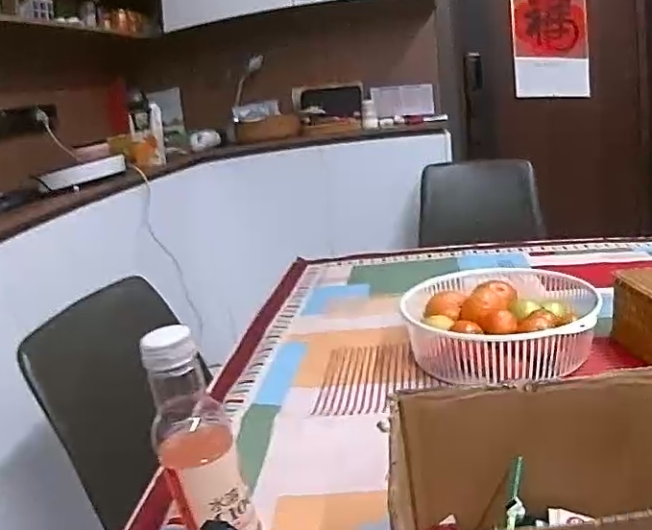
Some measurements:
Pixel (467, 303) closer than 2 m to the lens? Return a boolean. True
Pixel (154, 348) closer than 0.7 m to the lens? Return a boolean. True
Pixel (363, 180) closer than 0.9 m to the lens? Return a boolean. False
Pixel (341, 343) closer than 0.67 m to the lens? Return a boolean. False
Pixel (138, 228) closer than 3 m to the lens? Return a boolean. True
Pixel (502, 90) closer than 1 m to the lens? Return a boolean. False
